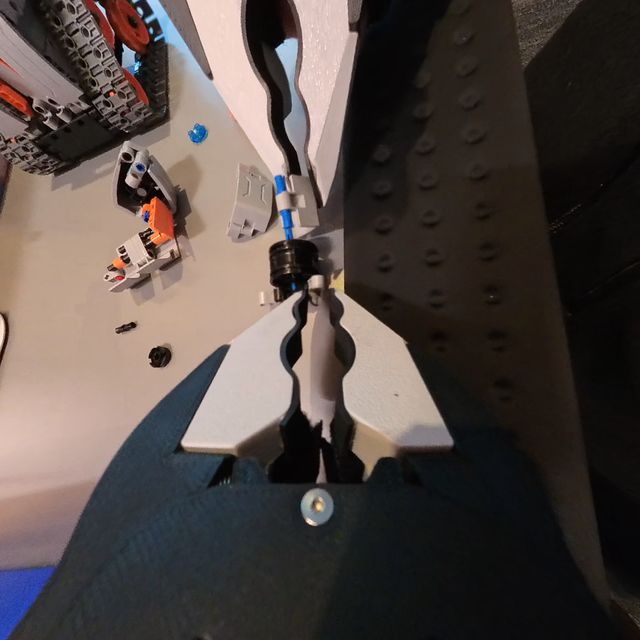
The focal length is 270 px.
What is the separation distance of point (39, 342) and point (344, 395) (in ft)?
1.026

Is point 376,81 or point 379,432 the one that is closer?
point 379,432

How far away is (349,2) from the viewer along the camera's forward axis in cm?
9.4

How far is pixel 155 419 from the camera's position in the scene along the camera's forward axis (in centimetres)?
6.9

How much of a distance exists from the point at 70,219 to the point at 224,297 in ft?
0.680

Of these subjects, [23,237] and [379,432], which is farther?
[23,237]

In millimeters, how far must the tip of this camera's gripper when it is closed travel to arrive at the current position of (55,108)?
290

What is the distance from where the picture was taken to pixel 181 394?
7.6 cm

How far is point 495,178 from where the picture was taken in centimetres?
13.4

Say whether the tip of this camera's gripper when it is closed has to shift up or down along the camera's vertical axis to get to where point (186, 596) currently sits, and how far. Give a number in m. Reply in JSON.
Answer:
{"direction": "down", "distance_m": 0.056}

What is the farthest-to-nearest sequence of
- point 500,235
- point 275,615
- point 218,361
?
1. point 500,235
2. point 218,361
3. point 275,615

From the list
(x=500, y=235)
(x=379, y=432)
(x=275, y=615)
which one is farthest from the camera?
(x=500, y=235)

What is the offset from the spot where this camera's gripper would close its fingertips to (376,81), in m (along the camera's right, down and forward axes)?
(0.035, -0.131, 0.013)

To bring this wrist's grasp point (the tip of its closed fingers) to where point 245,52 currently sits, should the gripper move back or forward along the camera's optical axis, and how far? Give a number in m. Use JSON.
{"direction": "back", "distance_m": 0.044}

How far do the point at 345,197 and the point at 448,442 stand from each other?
0.144 meters

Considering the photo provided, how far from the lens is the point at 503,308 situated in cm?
12.3

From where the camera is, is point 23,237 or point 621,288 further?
point 23,237

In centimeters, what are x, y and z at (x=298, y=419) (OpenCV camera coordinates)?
(-1.3, 6.0, 16.1)

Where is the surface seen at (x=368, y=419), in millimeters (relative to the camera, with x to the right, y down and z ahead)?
(13, 25, 69)

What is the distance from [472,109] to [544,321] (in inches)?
4.61

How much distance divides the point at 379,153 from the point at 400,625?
0.184 meters

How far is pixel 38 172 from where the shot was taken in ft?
0.876

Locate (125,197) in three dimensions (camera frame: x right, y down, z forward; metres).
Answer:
(-0.146, -0.092, 0.202)

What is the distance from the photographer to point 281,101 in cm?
12.6

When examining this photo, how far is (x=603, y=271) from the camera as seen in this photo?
0.105 metres

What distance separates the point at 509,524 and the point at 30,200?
1.493 feet

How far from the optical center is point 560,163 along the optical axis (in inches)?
5.14
